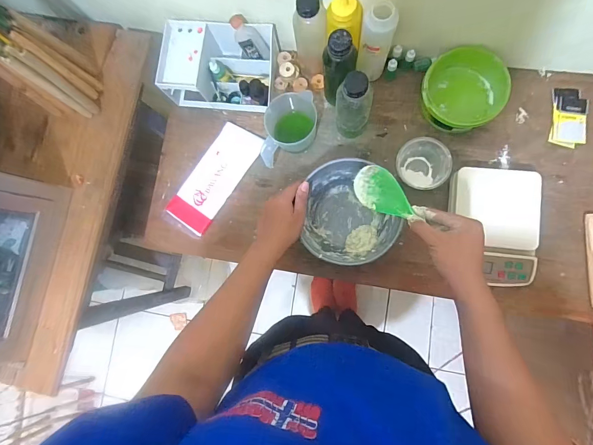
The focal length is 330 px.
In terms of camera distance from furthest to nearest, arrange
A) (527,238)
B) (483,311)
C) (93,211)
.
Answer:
1. (93,211)
2. (527,238)
3. (483,311)

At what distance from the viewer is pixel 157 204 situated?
0.753 meters

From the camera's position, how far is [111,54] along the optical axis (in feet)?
2.371

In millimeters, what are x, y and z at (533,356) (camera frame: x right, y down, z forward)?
(620, 350, 857)

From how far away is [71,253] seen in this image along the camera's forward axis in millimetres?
677

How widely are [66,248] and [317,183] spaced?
535 mm

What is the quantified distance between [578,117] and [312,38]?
0.562 meters

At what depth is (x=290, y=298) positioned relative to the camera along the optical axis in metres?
1.404

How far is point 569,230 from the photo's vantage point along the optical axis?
0.639 meters

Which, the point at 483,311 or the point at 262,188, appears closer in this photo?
the point at 483,311

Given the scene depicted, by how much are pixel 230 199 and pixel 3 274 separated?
1.465 ft

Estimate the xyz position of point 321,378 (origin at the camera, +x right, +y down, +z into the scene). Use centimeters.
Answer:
(2.7, 16.8, 35.4)

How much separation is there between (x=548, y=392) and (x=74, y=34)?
4.623 ft

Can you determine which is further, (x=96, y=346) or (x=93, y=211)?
(x=96, y=346)

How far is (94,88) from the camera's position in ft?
2.271

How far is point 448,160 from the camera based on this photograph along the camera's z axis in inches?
24.96

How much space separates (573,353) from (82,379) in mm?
1796

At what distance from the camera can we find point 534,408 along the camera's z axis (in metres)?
0.356

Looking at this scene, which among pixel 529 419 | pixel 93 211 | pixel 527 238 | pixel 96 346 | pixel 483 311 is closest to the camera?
pixel 529 419

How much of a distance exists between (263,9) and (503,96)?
0.505 m

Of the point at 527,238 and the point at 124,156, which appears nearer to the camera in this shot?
the point at 527,238

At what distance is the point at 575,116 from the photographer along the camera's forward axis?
25.83 inches

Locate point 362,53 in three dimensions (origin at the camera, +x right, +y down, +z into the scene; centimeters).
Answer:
(12.9, -33.0, 64.0)
